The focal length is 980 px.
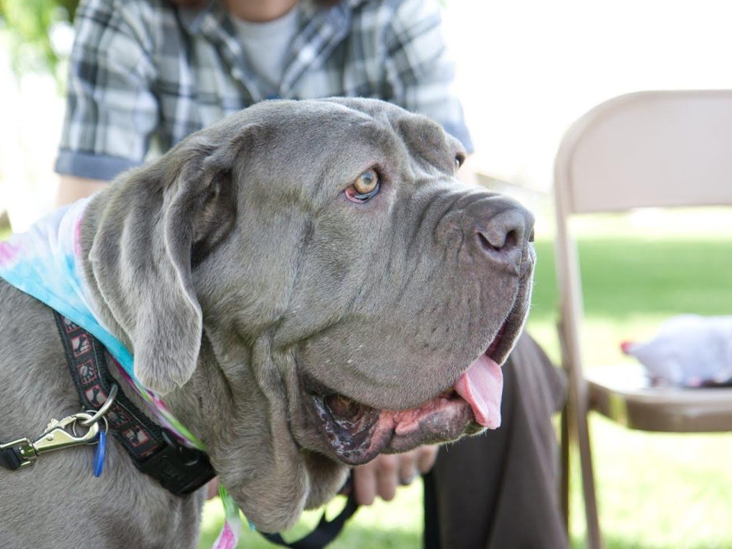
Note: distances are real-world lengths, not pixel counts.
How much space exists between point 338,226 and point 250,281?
204mm

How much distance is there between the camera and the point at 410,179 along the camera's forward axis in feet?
6.68

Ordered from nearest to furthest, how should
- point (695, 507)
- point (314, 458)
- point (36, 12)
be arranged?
point (314, 458)
point (695, 507)
point (36, 12)

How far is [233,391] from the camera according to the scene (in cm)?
202

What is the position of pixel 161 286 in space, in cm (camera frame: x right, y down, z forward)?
(-37, 2, 180)

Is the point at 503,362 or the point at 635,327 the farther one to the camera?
the point at 635,327

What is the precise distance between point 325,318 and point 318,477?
489 millimetres

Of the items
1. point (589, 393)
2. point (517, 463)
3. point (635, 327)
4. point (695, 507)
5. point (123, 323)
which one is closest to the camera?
point (123, 323)

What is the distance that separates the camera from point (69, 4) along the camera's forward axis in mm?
7137

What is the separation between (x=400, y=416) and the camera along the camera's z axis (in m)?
2.01

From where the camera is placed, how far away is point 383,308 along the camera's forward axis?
6.25 feet

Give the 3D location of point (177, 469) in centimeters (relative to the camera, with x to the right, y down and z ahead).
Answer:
(-38, 39, 199)

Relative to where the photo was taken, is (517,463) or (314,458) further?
(517,463)

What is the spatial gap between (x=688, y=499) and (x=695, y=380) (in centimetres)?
157

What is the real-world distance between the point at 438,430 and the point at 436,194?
479mm

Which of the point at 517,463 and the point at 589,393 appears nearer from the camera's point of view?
the point at 517,463

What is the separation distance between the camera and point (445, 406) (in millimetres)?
1980

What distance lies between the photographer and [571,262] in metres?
3.35

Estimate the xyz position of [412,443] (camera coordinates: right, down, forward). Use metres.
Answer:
(0.10, 0.35, 2.01)

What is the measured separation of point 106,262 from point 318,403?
51 centimetres

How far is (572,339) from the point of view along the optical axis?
3183 mm

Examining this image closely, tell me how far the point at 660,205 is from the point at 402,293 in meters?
1.98

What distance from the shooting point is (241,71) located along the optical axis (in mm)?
3120
